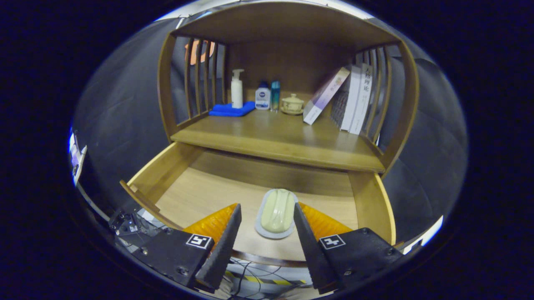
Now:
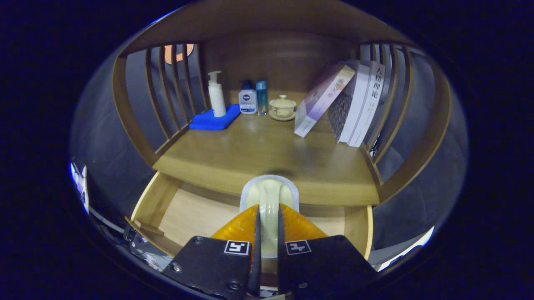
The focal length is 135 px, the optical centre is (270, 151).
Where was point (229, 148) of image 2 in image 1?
[248, 127]
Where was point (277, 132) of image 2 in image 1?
[288, 122]
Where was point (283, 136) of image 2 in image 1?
[293, 125]
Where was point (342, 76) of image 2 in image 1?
[340, 75]
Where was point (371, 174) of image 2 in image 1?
[371, 150]
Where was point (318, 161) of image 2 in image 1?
[325, 139]
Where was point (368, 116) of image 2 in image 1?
[362, 106]
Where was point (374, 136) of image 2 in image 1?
[368, 124]
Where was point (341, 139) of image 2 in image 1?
[343, 127]
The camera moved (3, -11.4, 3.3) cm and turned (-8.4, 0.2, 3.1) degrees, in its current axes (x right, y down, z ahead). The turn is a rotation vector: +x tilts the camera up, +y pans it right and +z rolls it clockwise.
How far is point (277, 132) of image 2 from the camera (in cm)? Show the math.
Match in image 1: (288, 122)
Lens distortion: too large to triangulate
Depth by eye ~ 36.0 cm
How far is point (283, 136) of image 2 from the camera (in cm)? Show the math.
Match in image 1: (293, 125)
Lens distortion: too large to triangulate
Depth by eye ~ 34.5 cm
